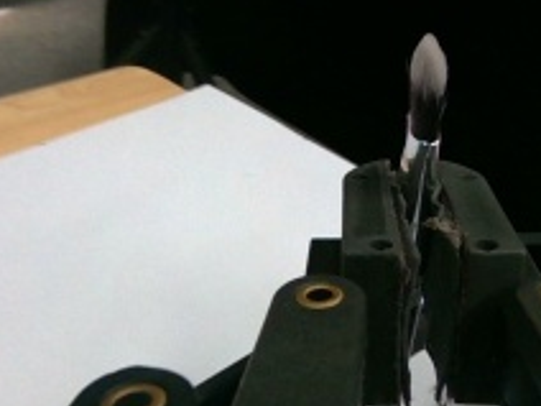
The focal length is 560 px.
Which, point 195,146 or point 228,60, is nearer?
point 195,146

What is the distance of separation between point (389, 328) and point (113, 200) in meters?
0.374

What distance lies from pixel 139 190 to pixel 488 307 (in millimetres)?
391

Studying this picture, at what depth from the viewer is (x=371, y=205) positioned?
0.305 ft

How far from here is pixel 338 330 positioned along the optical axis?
0.066 metres

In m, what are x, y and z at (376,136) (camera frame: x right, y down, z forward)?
(0.249, -0.155, 1.273)

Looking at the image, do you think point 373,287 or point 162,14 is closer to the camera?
point 373,287

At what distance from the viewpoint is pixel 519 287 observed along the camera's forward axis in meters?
0.071

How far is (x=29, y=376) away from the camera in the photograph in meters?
0.309

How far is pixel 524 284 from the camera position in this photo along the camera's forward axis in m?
0.072

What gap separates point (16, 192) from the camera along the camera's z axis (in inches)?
16.34

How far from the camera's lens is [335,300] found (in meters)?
0.072

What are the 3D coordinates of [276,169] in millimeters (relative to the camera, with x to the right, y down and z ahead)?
(7, -30, 509)

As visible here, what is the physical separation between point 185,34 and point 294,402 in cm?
155.2

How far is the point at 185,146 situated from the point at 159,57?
112.7 cm

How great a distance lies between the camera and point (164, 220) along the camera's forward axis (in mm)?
424

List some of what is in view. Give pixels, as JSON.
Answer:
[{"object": "brush", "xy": [427, 108]}]

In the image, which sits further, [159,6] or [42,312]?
[159,6]
